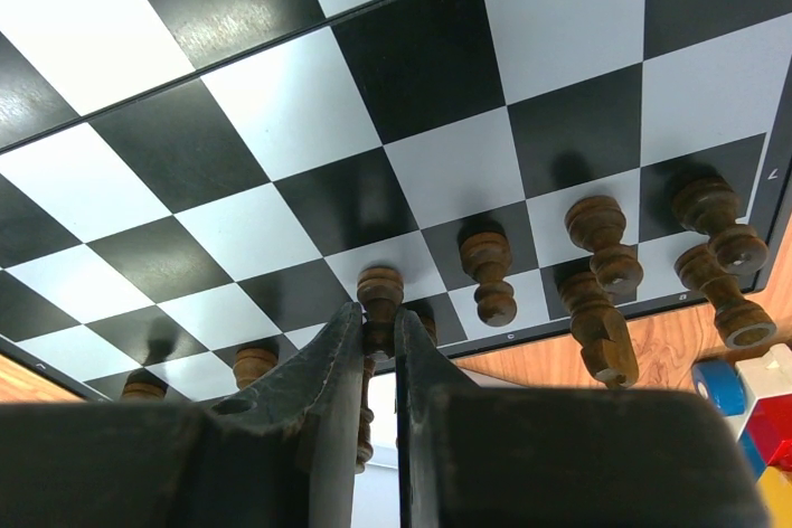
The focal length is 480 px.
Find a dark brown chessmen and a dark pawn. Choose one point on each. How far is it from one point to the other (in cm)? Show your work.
Dark brown chessmen: at (743, 321), depth ≈ 13.6 cm
Dark pawn: at (704, 200), depth ≈ 13.1 cm
Offset in the image plane ≈ 3.7 cm
Depth offset = 13.6 - 13.1 = 0.5 cm
Total distance = √(offset in the image plane² + depth offset²) = √(3.7² + 0.5²) = 3.7 cm
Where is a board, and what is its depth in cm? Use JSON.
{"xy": [216, 148], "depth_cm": 11.9}
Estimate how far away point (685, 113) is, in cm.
11.8
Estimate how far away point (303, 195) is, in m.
0.132
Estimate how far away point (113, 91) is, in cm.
10.7
